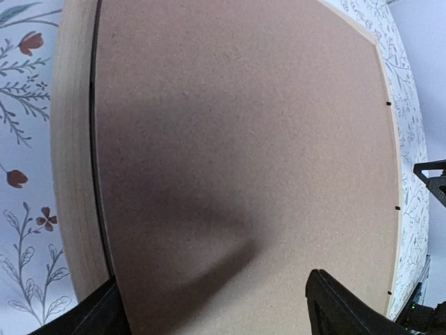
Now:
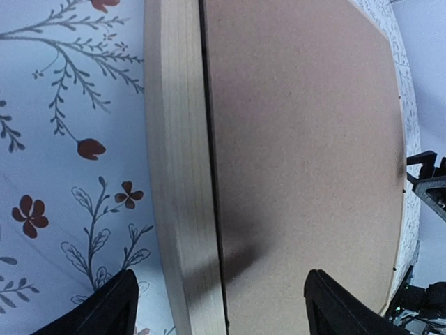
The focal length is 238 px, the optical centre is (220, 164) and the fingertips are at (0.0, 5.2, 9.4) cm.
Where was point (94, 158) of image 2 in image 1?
[19, 187]
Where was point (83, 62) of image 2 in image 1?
[10, 104]
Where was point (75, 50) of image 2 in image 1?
[5, 94]
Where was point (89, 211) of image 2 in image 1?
[17, 230]
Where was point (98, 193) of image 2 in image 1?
[23, 216]
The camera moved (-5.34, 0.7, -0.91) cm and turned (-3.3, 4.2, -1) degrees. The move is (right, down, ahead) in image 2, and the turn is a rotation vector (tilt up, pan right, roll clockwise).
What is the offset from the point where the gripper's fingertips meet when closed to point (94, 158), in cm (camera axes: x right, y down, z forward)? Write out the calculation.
Match in image 1: (19, 187)
Lens distortion: too large to triangulate
Depth ≈ 9.1 cm
Right of the camera ≈ -5.3 cm
Down from the camera ≈ -0.2 cm
Offset = (right, down, depth) − fingertips = (-5.3, -0.2, 9.1) − (0.0, 5.2, 9.4) = (-5.3, -5.4, -0.3) cm
Between the fingers? no
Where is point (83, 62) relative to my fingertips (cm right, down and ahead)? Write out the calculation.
Match in image 1: (10, 104)
Lens distortion: too large to triangulate
Depth ≈ 8.6 cm
Right of the camera ≈ -6.0 cm
Down from the camera ≈ -4.5 cm
Offset = (right, down, depth) − fingertips = (-6.0, -4.5, 8.6) − (0.0, 5.2, 9.4) = (-6.0, -9.7, -0.8) cm
Between the fingers? no
